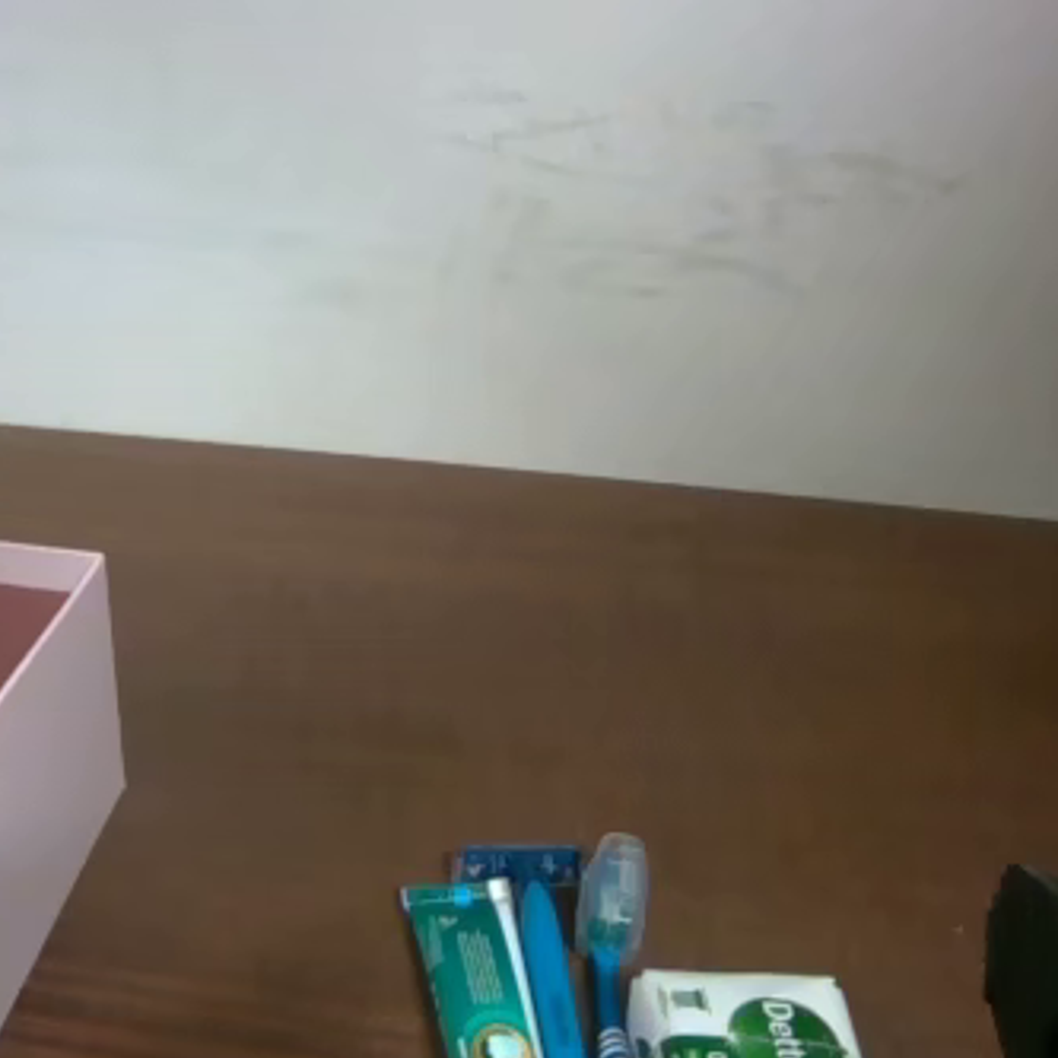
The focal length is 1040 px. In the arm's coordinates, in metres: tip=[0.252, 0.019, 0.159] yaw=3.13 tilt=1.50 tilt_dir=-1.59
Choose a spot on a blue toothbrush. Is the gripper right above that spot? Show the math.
Blue toothbrush: at (617, 875)
Spot straight below the gripper: below the image
Error right in the image ≈ 0.072 m
Error up in the image ≈ 0.159 m
Image right, in the arm's axes = (cos(yaw), sin(yaw)) = (cos(3.13), sin(3.13)) = (-1.000, 0.012)
Image up, in the arm's axes = (-sin(yaw), cos(yaw)) = (-0.012, -1.000)
Move = error right · image right + error up · image up = 0.072 · (-1.000, 0.012) + 0.159 · (-0.012, -1.000) = (-0.074, -0.158) m
Target = tip + move = (0.252, 0.019) + (-0.074, -0.158) = (0.178, -0.139) m
Length of the move = √((-0.074)² + (-0.158)²) = 0.174 m
Lined up (within 0.02 m)? 0.174 ≥ 0.02, so no
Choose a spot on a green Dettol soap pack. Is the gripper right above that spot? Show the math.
Green Dettol soap pack: at (745, 1034)
Spot straight below the gripper: below the image
Error right in the image ≈ 0.092 m
Error up in the image ≈ 0.099 m
Image right, in the arm's axes = (cos(yaw), sin(yaw)) = (cos(3.13), sin(3.13)) = (-1.000, 0.012)
Image up, in the arm's axes = (-sin(yaw), cos(yaw)) = (-0.012, -1.000)
Move = error right · image right + error up · image up = 0.092 · (-1.000, 0.012) + 0.099 · (-0.012, -1.000) = (-0.093, -0.098) m
Target = tip + move = (0.252, 0.019) + (-0.093, -0.098) = (0.159, -0.079) m
Length of the move = √((-0.093)² + (-0.098)²) = 0.135 m
Lined up (within 0.02 m)? 0.135 ≥ 0.02, so no
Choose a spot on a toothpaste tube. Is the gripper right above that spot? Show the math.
Toothpaste tube: at (462, 916)
Spot straight below the gripper: below the image
Error right in the image ≈ 0.027 m
Error up in the image ≈ 0.151 m
Image right, in the arm's axes = (cos(yaw), sin(yaw)) = (cos(3.13), sin(3.13)) = (-1.000, 0.012)
Image up, in the arm's axes = (-sin(yaw), cos(yaw)) = (-0.012, -1.000)
Move = error right · image right + error up · image up = 0.027 · (-1.000, 0.012) + 0.151 · (-0.012, -1.000) = (-0.029, -0.151) m
Target = tip + move = (0.252, 0.019) + (-0.029, -0.151) = (0.223, -0.132) m
Length of the move = √((-0.029)² + (-0.151)²) = 0.154 m
Lined up (within 0.02 m)? 0.154 ≥ 0.02, so no
